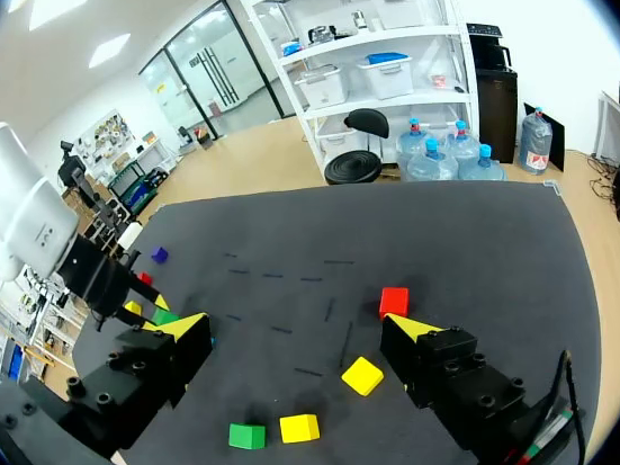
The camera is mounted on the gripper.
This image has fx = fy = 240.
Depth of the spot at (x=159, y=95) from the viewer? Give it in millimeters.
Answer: Approx. 3301 mm.
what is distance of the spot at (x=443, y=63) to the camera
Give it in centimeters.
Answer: Approx. 113.3 cm.
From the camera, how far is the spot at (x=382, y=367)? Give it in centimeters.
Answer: Approx. 22.1 cm.
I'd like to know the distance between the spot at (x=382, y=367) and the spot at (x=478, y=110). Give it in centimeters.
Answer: Approx. 152.1 cm.
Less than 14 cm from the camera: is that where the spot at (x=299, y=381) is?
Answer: No.
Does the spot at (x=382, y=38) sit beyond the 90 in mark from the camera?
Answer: No.
